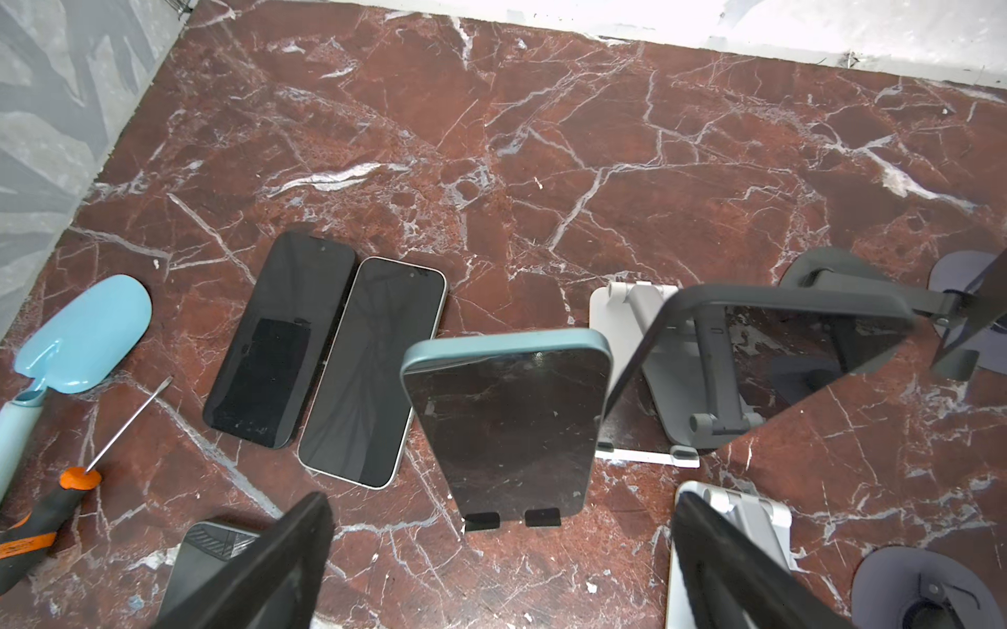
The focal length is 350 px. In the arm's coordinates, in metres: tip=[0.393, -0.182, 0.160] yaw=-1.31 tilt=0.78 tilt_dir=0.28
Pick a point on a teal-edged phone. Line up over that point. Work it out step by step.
Teal-edged phone: pixel (506, 430)
Spot straight below the gripper: (504, 479)
Error right in the picture ~ 0.001 m
Error up in the picture ~ 0.020 m
Picture right, in the arm's axes = (cos(yaw), sin(yaw)) = (cos(-1.31), sin(-1.31)) = (0.258, -0.966)
Picture up, in the arm's axes = (-sin(yaw), cos(yaw)) = (0.966, 0.258)
Move = error right * picture right + error up * picture up = 0.001 * (0.258, -0.966) + 0.020 * (0.966, 0.258) = (0.020, 0.004) m
Target = tip + move = (0.393, -0.182) + (0.020, 0.004) = (0.413, -0.178) m
Distance to move = sqrt(0.020**2 + 0.004**2) = 0.02040 m
Lined up already (within 0.02 m)? 0.02040 >= 0.02, so no
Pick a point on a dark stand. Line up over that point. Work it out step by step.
Dark stand: pixel (483, 520)
Spot straight below the gripper: (504, 479)
Error right in the picture ~ -0.013 m
Error up in the picture ~ -0.026 m
Picture right, in the arm's axes = (cos(yaw), sin(yaw)) = (cos(-1.31), sin(-1.31)) = (0.258, -0.966)
Picture up, in the arm's axes = (-sin(yaw), cos(yaw)) = (0.966, 0.258)
Move = error right * picture right + error up * picture up = -0.013 * (0.258, -0.966) + (-0.026) * (0.966, 0.258) = (-0.028, 0.006) m
Target = tip + move = (0.393, -0.182) + (-0.028, 0.006) = (0.365, -0.176) m
Distance to move = sqrt((-0.028)**2 + 0.006**2) = 0.029 m
Lined up already (within 0.02 m)? 0.029 >= 0.02, so no
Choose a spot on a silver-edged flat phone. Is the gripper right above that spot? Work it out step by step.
Silver-edged flat phone: pixel (375, 370)
Spot straight below the gripper: (504, 479)
Error right in the picture ~ -0.092 m
Error up in the picture ~ 0.060 m
Picture right, in the arm's axes = (cos(yaw), sin(yaw)) = (cos(-1.31), sin(-1.31)) = (0.258, -0.966)
Picture up, in the arm's axes = (-sin(yaw), cos(yaw)) = (0.966, 0.258)
Move = error right * picture right + error up * picture up = -0.092 * (0.258, -0.966) + 0.060 * (0.966, 0.258) = (0.034, 0.104) m
Target = tip + move = (0.393, -0.182) + (0.034, 0.104) = (0.427, -0.078) m
Distance to move = sqrt(0.034**2 + 0.104**2) = 0.109 m
Lined up (within 0.02 m)? 0.109 >= 0.02, so no
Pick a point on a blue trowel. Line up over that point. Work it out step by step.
Blue trowel: pixel (87, 332)
Spot straight below the gripper: (504, 479)
Error right in the picture ~ -0.318 m
Error up in the picture ~ 0.088 m
Picture right, in the arm's axes = (cos(yaw), sin(yaw)) = (cos(-1.31), sin(-1.31)) = (0.258, -0.966)
Picture up, in the arm's axes = (-sin(yaw), cos(yaw)) = (0.966, 0.258)
Move = error right * picture right + error up * picture up = -0.318 * (0.258, -0.966) + 0.088 * (0.966, 0.258) = (0.003, 0.330) m
Target = tip + move = (0.393, -0.182) + (0.003, 0.330) = (0.396, 0.148) m
Distance to move = sqrt(0.003**2 + 0.330**2) = 0.330 m
Lined up already (within 0.02 m)? 0.330 >= 0.02, so no
